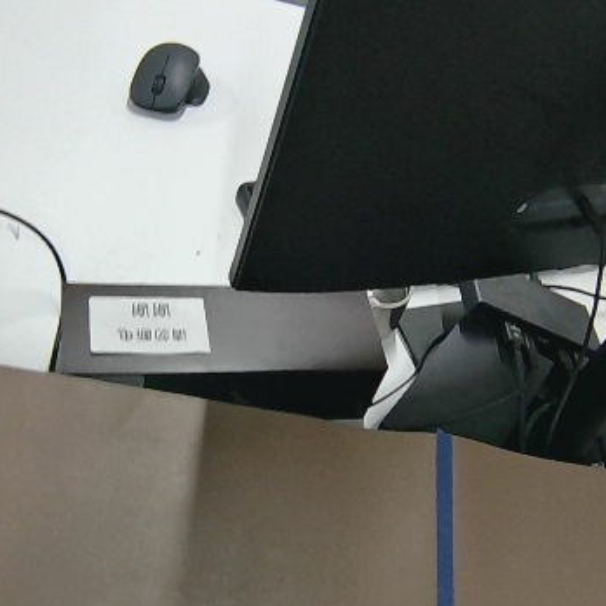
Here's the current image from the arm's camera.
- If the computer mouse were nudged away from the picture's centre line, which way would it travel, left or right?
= left
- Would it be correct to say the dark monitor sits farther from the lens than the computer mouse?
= no
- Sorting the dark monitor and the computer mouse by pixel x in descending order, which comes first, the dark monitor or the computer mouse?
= the dark monitor
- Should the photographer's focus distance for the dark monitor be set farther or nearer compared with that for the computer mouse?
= nearer
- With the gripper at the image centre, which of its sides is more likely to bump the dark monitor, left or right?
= right
